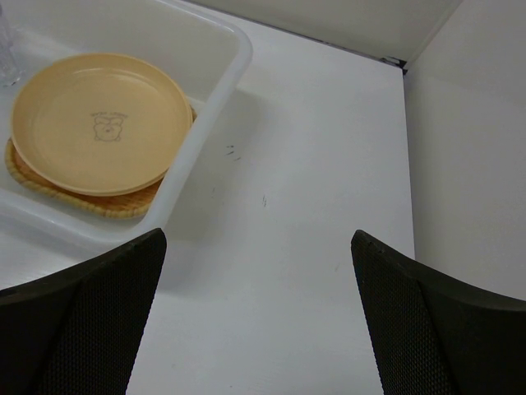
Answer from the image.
Left or right of the gripper: the yellow-tan plate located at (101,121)?
a. left
b. right
a
Looking at the image, how far left or right of the fingertips is the woven tray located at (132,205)?
a. 16 cm left
b. 16 cm right
a
Along the line the hand is pointing, how far ahead of the fingertips does the woven tray lie?
a. 10 cm
b. 15 cm
b
